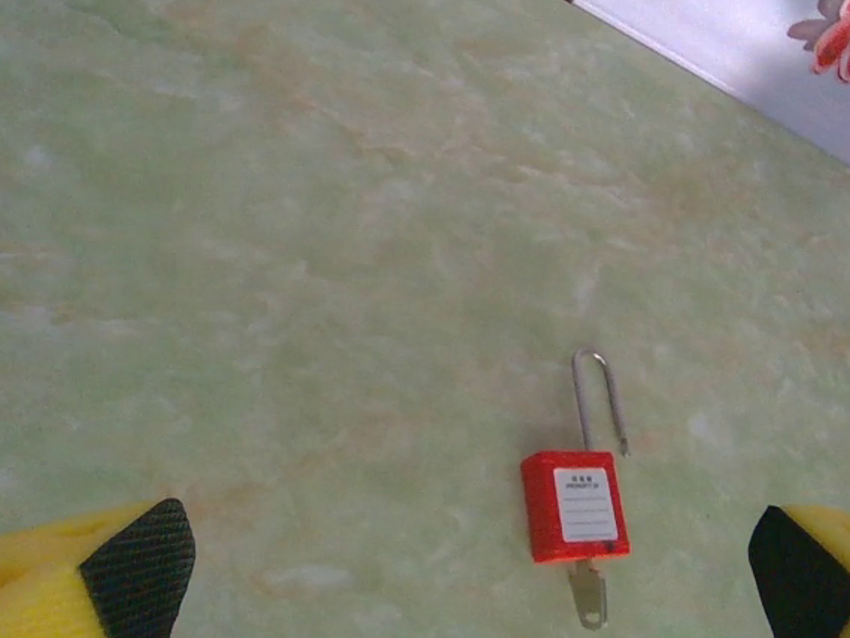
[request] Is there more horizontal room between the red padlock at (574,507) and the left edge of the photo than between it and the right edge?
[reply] Yes
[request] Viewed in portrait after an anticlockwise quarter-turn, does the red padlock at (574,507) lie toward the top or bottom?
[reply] Top
